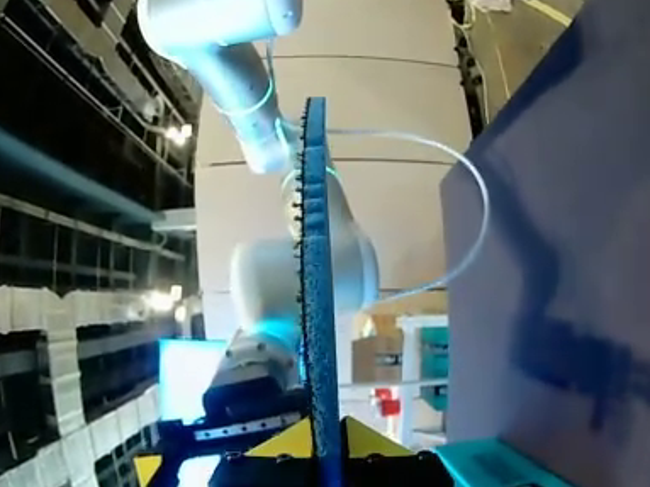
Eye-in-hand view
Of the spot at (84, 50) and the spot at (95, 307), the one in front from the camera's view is the spot at (84, 50).
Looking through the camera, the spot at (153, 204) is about 6.27 m away.
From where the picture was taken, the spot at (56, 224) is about 4.08 m away.
